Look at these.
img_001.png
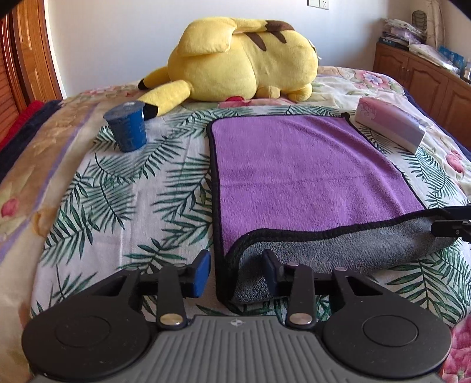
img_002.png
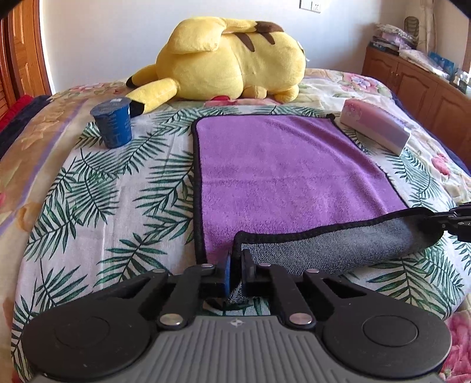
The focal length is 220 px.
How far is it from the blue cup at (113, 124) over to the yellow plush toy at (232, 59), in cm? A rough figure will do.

32 cm

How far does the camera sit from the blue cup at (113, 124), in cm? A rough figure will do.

27 cm

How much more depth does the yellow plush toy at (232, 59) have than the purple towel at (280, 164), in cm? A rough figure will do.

15 cm

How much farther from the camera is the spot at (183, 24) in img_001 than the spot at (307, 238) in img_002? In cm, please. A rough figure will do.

85 cm

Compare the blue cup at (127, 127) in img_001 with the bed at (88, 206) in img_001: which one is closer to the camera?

the bed

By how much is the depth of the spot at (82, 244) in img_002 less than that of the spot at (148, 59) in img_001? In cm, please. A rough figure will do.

98 cm

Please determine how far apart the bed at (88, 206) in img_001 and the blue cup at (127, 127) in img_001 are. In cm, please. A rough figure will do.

13 cm

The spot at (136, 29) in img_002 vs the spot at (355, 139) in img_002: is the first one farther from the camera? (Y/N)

Y

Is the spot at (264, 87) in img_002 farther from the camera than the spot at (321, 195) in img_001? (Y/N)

Y

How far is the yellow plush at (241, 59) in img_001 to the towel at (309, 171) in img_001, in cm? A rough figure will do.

34 cm

